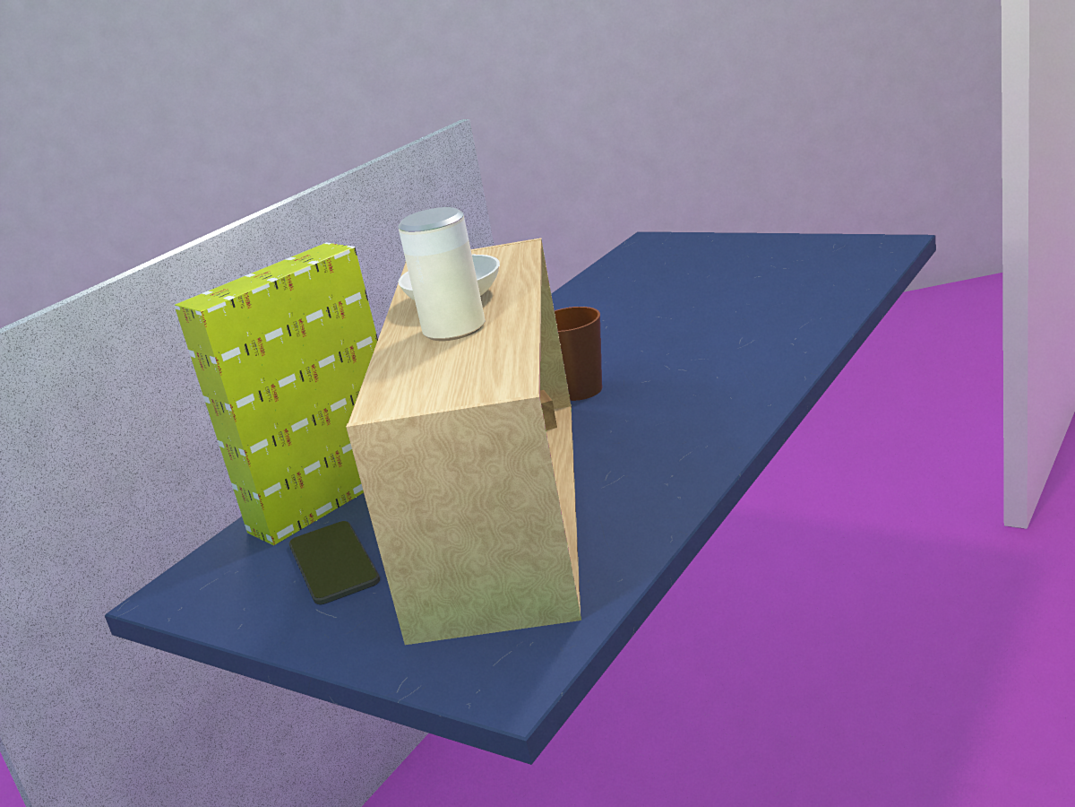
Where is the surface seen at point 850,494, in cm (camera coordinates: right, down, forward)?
(79.1, 23.0, 292.5)

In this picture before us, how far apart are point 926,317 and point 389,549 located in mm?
3135

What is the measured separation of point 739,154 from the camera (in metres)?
3.81

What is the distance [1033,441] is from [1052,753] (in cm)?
81.7

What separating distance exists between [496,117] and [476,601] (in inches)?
110.76

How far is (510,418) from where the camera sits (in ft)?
3.33

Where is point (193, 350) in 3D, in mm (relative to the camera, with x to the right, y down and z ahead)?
(-379, -59, 1272)

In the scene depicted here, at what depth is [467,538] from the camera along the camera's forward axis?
3.505 ft

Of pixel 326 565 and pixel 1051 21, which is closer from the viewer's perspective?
pixel 326 565

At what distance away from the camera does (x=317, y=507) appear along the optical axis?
4.512 ft

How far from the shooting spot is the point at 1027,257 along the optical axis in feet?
7.82

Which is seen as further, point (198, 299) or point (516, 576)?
point (198, 299)

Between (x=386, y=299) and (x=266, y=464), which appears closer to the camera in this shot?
(x=266, y=464)

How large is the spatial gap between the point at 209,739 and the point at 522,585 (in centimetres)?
101.3

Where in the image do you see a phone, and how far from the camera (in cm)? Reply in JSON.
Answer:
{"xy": [333, 562], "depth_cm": 126.7}

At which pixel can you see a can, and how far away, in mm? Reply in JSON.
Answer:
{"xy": [442, 273], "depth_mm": 1138}

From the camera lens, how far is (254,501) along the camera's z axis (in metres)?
1.33

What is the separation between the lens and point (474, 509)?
3.463 feet

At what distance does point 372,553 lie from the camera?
50.64 inches
